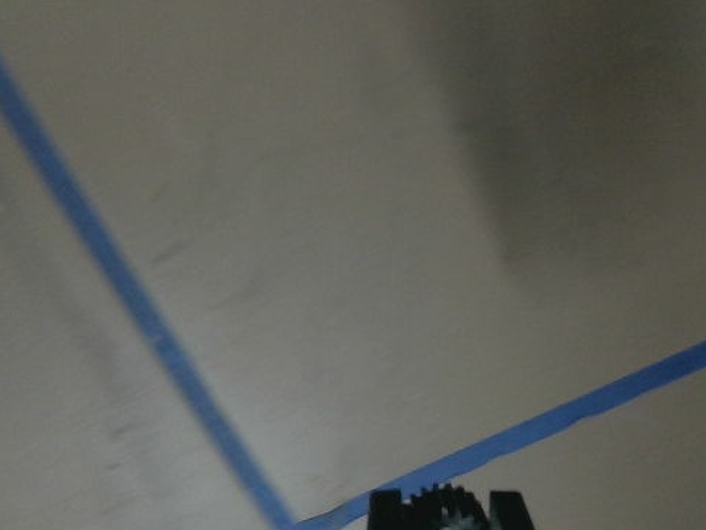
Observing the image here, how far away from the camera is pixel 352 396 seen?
0.252 metres

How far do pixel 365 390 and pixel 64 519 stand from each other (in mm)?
128

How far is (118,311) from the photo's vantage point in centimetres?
24.7

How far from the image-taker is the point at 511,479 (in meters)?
0.257

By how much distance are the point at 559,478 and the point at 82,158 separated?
0.209 m

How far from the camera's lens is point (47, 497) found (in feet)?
0.868

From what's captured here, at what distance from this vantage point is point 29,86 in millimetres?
230

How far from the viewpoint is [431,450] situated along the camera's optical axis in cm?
25.5

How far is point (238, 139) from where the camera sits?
0.761 ft

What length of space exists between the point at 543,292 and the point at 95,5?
0.177 metres

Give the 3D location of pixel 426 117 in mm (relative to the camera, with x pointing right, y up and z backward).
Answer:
(25, 49, -228)

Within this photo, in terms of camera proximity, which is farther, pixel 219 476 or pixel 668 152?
pixel 219 476

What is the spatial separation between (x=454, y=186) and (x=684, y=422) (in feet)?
0.418

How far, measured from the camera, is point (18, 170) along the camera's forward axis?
237 mm

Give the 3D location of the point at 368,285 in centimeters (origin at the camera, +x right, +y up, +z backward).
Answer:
(0.6, -0.7, -24.2)

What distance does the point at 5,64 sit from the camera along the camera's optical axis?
0.752ft

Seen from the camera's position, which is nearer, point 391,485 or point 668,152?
point 668,152

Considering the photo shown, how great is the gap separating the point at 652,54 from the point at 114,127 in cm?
18.0

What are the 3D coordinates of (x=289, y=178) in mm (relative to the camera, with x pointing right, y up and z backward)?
(-21, 29, -234)

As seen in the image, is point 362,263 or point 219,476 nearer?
point 362,263

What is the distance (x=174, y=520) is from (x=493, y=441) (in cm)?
12.8
